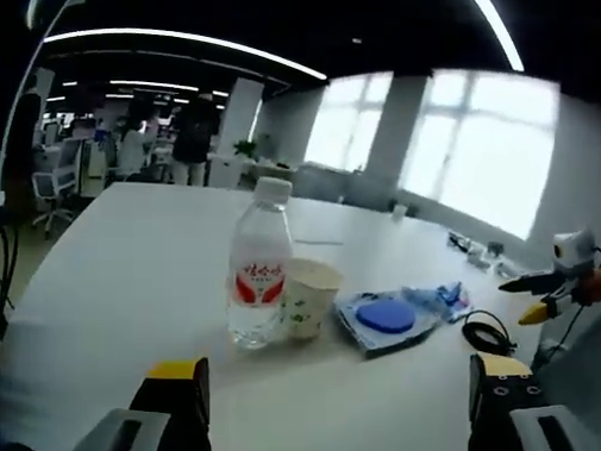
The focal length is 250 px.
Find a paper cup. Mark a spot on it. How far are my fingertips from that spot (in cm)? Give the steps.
Where the fingertips would meet: at (326, 349), depth: about 12.4 cm
Paper cup: at (305, 288), depth: about 25.5 cm
Forward = object depth - fingertip depth = 25.5 - 12.4 = 13.1 cm
Right of the fingertips: about -2.4 cm
Down from the fingertips: about -1.4 cm
Distance = sqrt(forward^2 + right^2 + down^2) = sqrt(13.1^2 + (-2.4)^2 + (-1.4)^2) = 13.4 cm
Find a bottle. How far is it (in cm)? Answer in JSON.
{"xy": [261, 251], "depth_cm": 21.1}
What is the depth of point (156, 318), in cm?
23.7
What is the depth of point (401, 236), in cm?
105.8
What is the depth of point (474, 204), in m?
2.260
